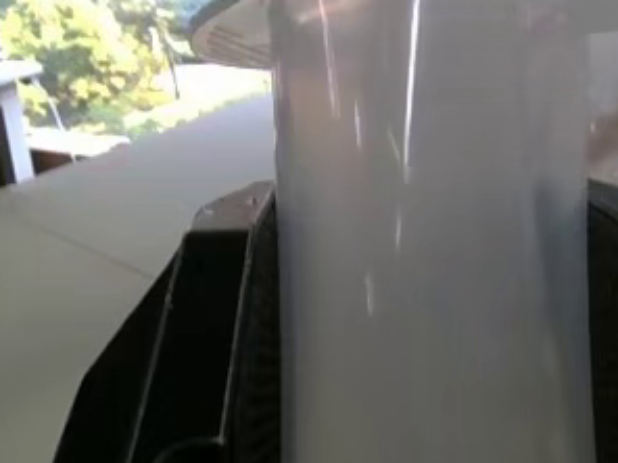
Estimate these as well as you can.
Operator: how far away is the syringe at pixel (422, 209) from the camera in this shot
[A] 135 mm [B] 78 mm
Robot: B
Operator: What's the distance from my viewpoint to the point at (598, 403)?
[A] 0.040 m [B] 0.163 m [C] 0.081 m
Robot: C
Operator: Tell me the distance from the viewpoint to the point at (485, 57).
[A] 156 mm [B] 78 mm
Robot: B
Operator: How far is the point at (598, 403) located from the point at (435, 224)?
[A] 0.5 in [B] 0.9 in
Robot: B
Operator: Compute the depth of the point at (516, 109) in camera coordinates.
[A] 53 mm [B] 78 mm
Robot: B
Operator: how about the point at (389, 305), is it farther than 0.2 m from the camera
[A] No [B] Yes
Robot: A
